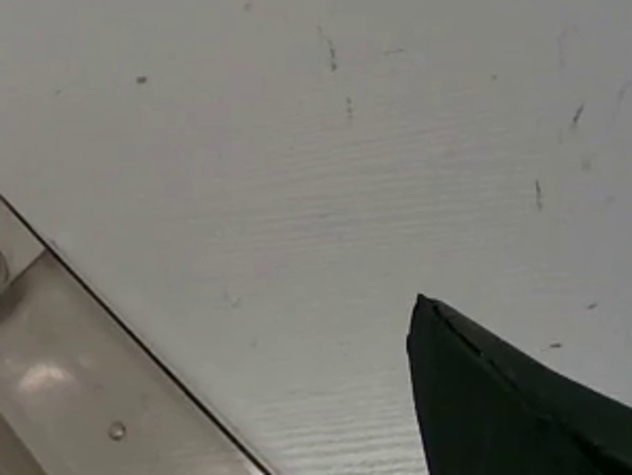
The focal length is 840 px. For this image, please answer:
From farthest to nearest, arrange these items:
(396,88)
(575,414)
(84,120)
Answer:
(84,120) → (396,88) → (575,414)

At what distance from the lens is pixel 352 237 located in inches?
15.34

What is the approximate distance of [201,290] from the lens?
1.300ft

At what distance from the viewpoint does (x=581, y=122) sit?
38.8cm

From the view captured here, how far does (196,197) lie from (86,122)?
95 mm

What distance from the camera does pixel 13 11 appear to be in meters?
0.529

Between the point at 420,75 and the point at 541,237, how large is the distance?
107 mm

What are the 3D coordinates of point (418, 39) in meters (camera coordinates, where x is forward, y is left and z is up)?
(0.433, -0.051, 0.101)

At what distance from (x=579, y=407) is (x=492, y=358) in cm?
1.8

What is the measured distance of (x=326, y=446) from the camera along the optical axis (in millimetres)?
347

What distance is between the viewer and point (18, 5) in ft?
1.745

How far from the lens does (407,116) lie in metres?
0.413

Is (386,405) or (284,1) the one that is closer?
(386,405)

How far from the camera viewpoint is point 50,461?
0.373 meters

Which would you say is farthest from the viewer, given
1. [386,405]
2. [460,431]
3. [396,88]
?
[396,88]

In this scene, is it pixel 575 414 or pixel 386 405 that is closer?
pixel 575 414

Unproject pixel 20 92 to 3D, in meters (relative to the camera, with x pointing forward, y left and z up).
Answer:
(0.492, 0.181, 0.089)

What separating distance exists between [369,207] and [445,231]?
0.124 feet

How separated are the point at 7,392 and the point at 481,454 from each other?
33.3 centimetres

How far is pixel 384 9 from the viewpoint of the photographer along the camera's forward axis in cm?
44.8

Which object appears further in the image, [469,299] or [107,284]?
[107,284]

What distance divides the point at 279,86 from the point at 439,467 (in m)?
0.331

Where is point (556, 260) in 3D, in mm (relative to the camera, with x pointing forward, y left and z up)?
(360, -99, -10)
